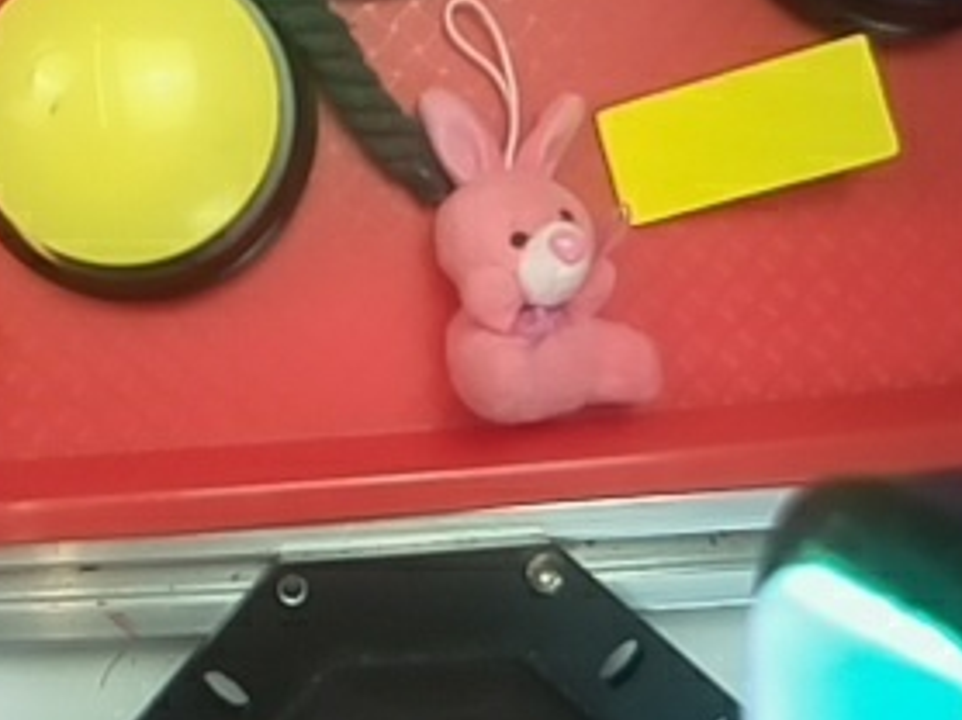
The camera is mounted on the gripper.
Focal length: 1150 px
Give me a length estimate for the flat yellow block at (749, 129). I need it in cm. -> 6.8 centimeters
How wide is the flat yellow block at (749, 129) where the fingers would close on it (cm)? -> 3.2 centimeters
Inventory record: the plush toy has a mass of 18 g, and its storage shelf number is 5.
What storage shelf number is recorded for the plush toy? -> Shelf number 5
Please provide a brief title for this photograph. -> Plush Toy on a Red Surface
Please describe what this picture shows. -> The picture shows a pink plush rabbit lying on a red surface between a yellow dome with a dark base and a yellow rectangular object, with black and glossy turquoise parts in the foreground.
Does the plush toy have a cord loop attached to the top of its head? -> Yes, a thin, pale cord loop extends from the top of its head.
